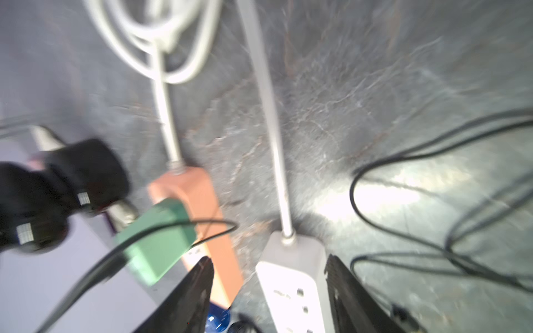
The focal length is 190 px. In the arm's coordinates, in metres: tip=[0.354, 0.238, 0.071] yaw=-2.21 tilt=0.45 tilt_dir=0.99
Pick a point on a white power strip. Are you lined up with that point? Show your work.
White power strip: at (291, 288)
Going straight down, the gripper lands at: (303, 198)
Error right in the picture: about 0.005 m, ignoring height (the point only appears left of the landing spot because of the viewpoint)
Error up in the picture: about -0.059 m
Picture right, in the arm's axes = (cos(yaw), sin(yaw)) = (cos(-2.21), sin(-2.21)) = (-0.597, -0.803)
Picture up, in the arm's axes = (-sin(yaw), cos(yaw)) = (0.803, -0.597)
Move = error right * picture right + error up * picture up = 0.005 * (-0.597, -0.803) + (-0.059) * (0.803, -0.597) = (-0.050, 0.031) m
New position = tip + move = (0.354, 0.238) + (-0.050, 0.031) = (0.304, 0.269) m
Distance to move = sqrt((-0.050)^2 + 0.031^2) = 0.059 m
Lined up (within 0.02 m)? 0.059 >= 0.02, so no
